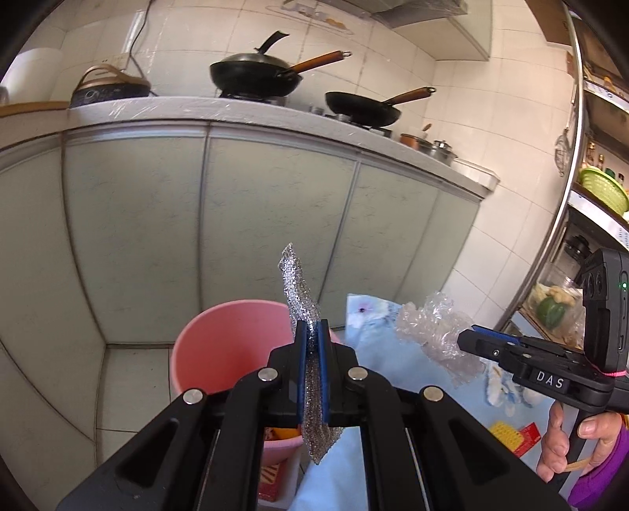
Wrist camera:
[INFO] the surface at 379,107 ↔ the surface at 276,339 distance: 79.4 cm
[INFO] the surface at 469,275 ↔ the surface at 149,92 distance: 155.0 cm
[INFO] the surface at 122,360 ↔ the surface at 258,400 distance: 87.3 cm
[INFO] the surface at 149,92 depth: 49.7 cm
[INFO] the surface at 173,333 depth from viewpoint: 67.0 cm
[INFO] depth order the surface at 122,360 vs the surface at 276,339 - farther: the surface at 122,360
